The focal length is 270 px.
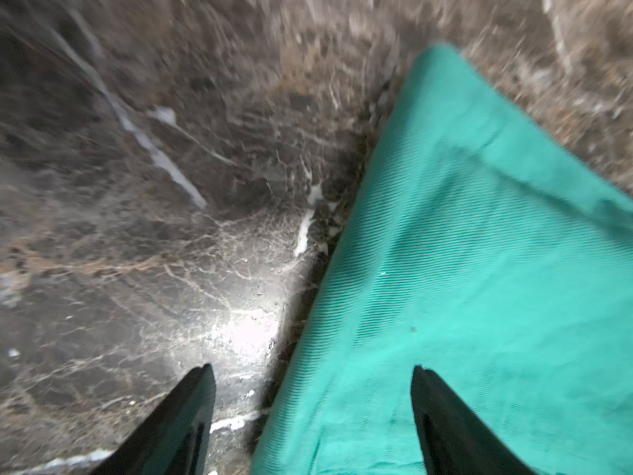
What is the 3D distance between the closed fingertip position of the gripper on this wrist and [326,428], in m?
0.100

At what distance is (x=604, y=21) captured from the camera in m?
0.169

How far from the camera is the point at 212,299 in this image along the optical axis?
14.4 cm

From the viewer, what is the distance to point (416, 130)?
0.129 meters

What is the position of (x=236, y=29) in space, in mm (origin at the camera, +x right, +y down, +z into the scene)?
(-37, -89, 120)

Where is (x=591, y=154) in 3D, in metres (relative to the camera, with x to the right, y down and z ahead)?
(0.199, -0.057, 0.188)

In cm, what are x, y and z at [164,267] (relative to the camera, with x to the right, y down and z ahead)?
(-7.6, 1.4, 13.4)

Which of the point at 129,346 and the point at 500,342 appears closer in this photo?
the point at 129,346

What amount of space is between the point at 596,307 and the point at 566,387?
6.1 centimetres

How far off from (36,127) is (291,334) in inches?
5.85

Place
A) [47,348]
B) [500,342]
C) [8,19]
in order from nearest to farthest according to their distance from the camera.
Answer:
[8,19] < [47,348] < [500,342]

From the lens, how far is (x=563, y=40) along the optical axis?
164 millimetres

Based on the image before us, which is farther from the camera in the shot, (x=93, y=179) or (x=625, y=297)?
(x=625, y=297)

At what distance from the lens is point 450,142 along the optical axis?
13.9cm

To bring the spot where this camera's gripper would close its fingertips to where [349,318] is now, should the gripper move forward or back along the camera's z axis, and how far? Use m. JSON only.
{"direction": "forward", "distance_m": 0.042}

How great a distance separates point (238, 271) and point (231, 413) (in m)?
0.083

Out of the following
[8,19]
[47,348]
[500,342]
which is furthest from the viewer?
[500,342]

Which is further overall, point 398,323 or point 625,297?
point 625,297

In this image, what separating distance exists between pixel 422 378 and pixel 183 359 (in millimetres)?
123

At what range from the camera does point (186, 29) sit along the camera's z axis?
11.6 centimetres

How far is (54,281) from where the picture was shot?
12.4cm

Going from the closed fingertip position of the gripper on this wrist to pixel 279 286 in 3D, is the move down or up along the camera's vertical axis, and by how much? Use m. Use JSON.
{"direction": "up", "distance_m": 0.023}

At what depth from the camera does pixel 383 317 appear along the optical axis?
0.152m

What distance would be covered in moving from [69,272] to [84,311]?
1.9cm

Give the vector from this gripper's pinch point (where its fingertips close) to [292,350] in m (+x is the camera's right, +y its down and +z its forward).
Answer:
(-0.016, 0.015, 0.066)

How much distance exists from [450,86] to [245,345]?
169 millimetres

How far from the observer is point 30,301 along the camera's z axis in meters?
0.124
